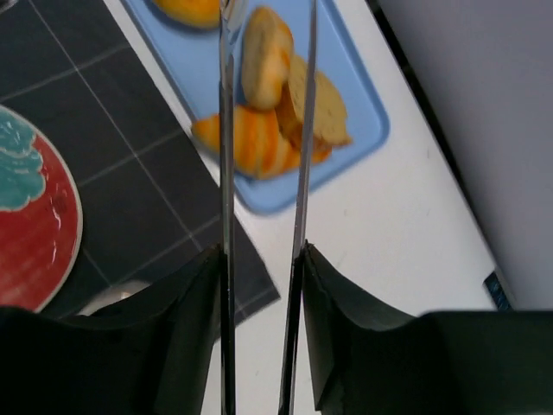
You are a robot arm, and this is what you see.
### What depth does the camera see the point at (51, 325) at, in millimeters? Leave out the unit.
41

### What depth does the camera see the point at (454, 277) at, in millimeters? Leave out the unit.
476

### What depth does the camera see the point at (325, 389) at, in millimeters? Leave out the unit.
83

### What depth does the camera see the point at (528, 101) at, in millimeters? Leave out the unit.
367

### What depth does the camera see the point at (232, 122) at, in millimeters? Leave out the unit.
326

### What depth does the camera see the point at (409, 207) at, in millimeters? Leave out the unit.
453

